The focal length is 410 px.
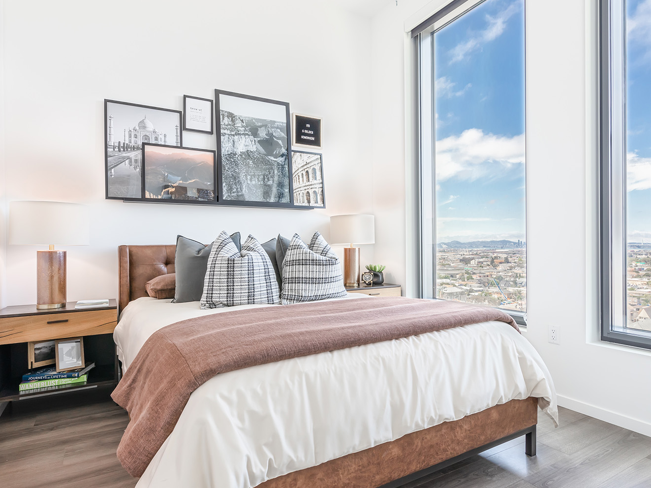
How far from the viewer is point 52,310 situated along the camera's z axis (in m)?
2.47

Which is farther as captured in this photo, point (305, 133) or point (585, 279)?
point (305, 133)

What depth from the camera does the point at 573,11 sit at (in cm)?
242

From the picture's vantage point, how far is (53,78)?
2.86 metres

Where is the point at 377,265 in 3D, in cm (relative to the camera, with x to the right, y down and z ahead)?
(51, 21, 391)

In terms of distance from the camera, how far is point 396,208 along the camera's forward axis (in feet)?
12.7

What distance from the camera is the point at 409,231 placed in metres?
3.77

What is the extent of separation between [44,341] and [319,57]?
323 cm

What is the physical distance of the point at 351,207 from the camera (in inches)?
162

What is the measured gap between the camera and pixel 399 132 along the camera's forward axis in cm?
384

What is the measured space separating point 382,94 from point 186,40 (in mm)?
1865

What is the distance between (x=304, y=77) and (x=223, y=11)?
0.87m

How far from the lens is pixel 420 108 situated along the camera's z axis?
375cm

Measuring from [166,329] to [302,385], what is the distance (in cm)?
72

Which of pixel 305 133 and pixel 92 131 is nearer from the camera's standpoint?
pixel 92 131

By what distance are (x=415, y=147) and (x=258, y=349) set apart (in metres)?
2.95

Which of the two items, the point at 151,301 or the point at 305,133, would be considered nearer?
the point at 151,301

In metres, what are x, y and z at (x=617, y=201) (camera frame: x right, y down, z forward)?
(1.70, -0.24, 2.32)

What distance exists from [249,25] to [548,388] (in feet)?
11.5

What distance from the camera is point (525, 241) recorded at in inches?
111

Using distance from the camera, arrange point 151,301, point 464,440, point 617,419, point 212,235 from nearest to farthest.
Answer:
point 464,440 → point 617,419 → point 151,301 → point 212,235

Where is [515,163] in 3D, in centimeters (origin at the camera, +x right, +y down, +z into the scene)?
(138, -58, 291)

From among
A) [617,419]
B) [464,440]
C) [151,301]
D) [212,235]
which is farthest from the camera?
[212,235]
